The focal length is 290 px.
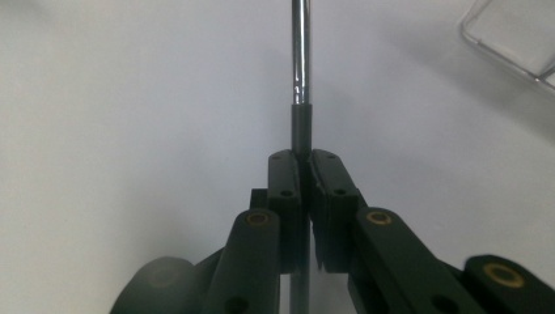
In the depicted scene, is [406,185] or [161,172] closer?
[406,185]

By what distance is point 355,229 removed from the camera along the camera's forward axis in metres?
0.069

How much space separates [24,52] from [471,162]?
0.272m

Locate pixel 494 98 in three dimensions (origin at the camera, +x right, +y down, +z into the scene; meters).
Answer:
(0.099, -0.026, 0.129)

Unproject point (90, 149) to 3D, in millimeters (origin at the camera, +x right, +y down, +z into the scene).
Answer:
(-107, -4, 163)

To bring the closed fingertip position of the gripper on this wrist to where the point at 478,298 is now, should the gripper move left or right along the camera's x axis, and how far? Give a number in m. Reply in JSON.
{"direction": "right", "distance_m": 0.028}

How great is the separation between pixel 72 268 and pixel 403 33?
21.2cm

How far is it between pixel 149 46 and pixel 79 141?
0.070 meters

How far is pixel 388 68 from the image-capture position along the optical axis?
0.463 feet

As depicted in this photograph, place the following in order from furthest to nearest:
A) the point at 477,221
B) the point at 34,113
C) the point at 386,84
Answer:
the point at 34,113, the point at 386,84, the point at 477,221

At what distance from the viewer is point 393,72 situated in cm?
14.0

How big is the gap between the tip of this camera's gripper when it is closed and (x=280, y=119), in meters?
0.042

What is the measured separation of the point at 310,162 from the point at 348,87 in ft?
0.221

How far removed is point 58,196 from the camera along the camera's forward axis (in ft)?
0.527

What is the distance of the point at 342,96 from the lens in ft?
0.467

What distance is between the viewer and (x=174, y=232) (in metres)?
0.143

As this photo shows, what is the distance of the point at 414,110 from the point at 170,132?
0.125 m

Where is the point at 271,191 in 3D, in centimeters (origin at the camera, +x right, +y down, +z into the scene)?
(-0.1, 0.9, 7.7)

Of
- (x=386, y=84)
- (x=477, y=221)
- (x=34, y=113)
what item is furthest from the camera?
(x=34, y=113)

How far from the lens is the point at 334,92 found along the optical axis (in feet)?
0.471

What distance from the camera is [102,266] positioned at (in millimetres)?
147

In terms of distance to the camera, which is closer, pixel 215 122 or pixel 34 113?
pixel 215 122

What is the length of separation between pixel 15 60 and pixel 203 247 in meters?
0.183

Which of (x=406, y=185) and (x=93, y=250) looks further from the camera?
(x=93, y=250)

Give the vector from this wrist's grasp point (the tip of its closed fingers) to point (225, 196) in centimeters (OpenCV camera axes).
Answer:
(-3.4, 1.4, 3.0)

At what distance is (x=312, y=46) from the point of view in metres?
0.151

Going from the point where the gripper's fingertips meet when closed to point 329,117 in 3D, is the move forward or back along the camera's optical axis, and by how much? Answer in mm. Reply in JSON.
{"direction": "forward", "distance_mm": 29}
